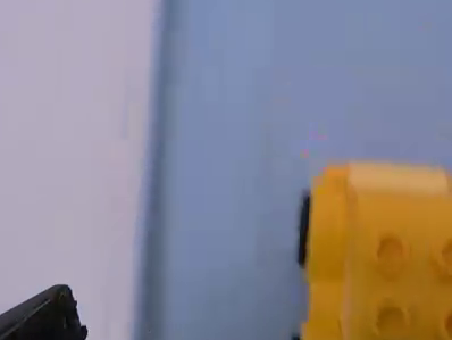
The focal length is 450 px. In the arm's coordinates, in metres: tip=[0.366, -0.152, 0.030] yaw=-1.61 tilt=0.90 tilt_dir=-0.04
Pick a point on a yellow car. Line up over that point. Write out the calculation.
Yellow car: at (417, 305)
Spot straight below the gripper: (297, 323)
Offset right in the picture ≈ 0.028 m
Offset up in the picture ≈ 0.001 m
Picture right, in the arm's axes = (cos(yaw), sin(yaw)) = (cos(-1.61), sin(-1.61)) = (-0.039, -0.999)
Picture up, in the arm's axes = (-sin(yaw), cos(yaw)) = (0.999, -0.039)
Move = offset right × picture right + offset up × picture up = 0.028 × (-0.039, -0.999) + 0.001 × (0.999, -0.039) = (0.000, -0.028) m
New position = tip + move = (0.366, -0.152) + (0.000, -0.028) = (0.366, -0.180) m
Length of the move = √(0.000² + (-0.028)²) = 0.028 m
Lined up already (within 0.02 m)? 0.028 ≥ 0.02, so no
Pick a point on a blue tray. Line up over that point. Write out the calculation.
Blue tray: at (257, 25)
Spot straight below the gripper: (297, 323)
Offset right in the picture ≈ -0.017 m
Offset up in the picture ≈ 0.131 m
Picture right, in the arm's axes = (cos(yaw), sin(yaw)) = (cos(-1.61), sin(-1.61)) = (-0.039, -0.999)
Picture up, in the arm's axes = (-sin(yaw), cos(yaw)) = (0.999, -0.039)
Move = offset right × picture right + offset up × picture up = -0.017 × (-0.039, -0.999) + 0.131 × (0.999, -0.039) = (0.132, 0.012) m
New position = tip + move = (0.366, -0.152) + (0.132, 0.012) = (0.498, -0.140) m
Length of the move = √(0.132² + 0.012²) = 0.133 m
Lined up already (within 0.02 m)? 0.133 ≥ 0.02, so no
